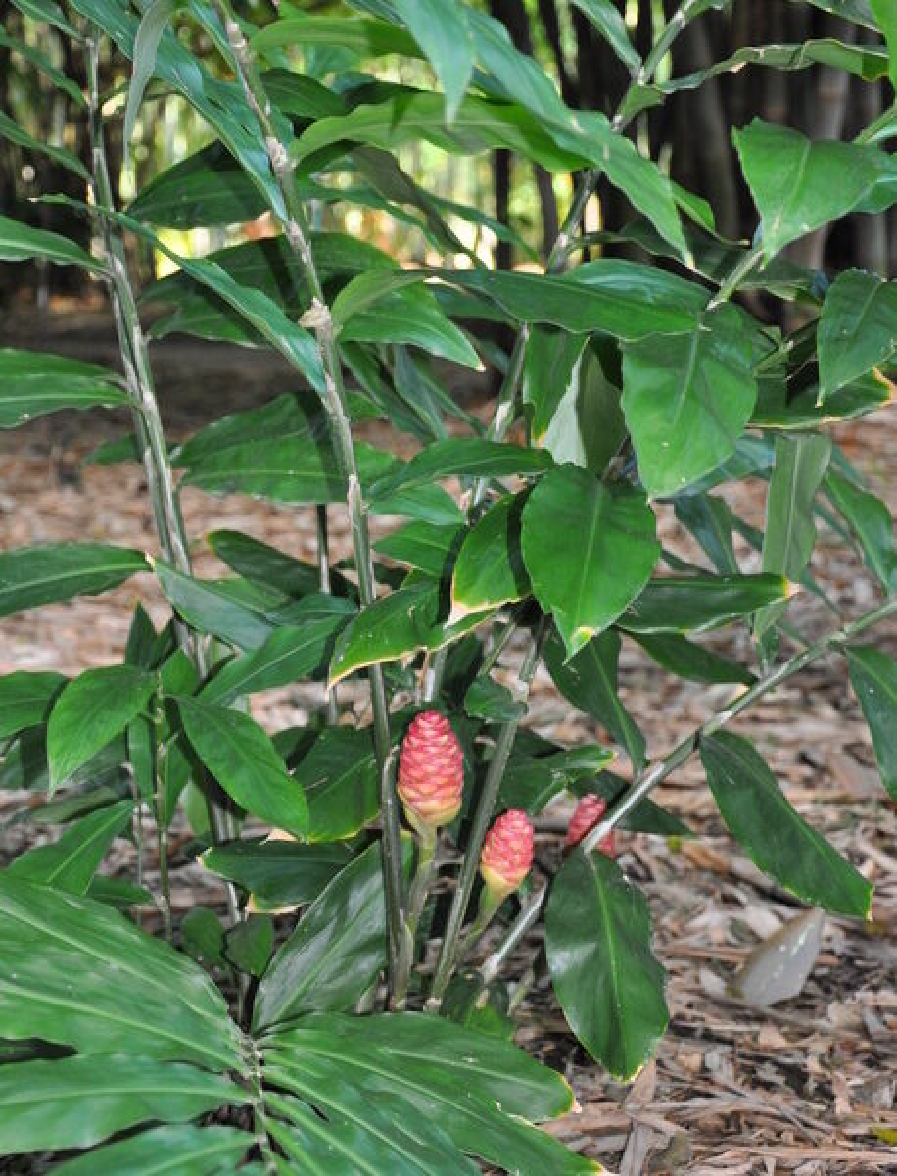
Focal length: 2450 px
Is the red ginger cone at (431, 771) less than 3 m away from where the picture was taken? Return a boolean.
True
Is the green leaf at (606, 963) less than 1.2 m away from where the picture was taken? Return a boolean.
False
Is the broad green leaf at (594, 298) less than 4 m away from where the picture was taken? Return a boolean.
True
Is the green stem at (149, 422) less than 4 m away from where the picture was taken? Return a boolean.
True
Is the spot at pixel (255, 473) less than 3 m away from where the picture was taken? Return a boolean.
True
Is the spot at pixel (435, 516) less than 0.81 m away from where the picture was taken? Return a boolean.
False
